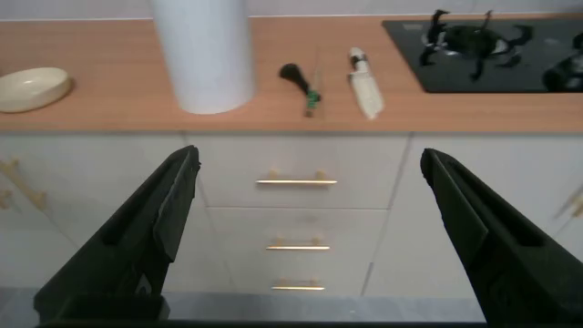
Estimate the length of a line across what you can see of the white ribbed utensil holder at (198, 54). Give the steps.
Actual span ≈ 12.9 cm
Endpoints: (165, 58), (250, 50)
Span in the image = √((250 - 165)² + (58 - 50)²) = 85 px
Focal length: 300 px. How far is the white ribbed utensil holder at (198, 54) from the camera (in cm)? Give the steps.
Distance = focal length · actual span / span in the image = 300 · 12.9 / 85 = 45.5 cm
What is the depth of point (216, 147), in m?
0.516
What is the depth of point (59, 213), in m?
0.693
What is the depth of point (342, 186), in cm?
57.6
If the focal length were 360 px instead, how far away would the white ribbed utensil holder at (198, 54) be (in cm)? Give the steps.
Distance = focal length · actual span / span in the image = 360 · 12.9 / 85 = 54.6 cm
